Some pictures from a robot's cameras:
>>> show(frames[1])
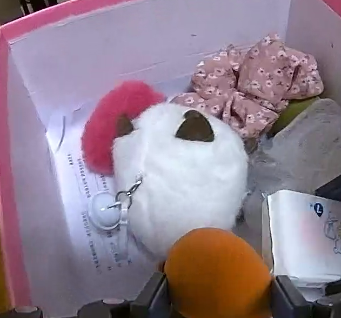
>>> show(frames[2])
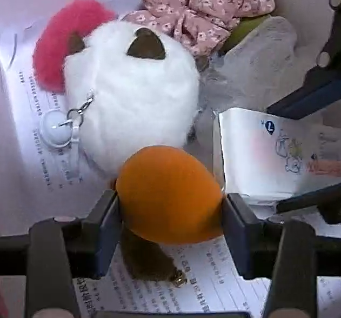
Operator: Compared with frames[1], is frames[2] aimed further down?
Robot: yes
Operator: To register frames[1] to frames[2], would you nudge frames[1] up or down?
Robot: up
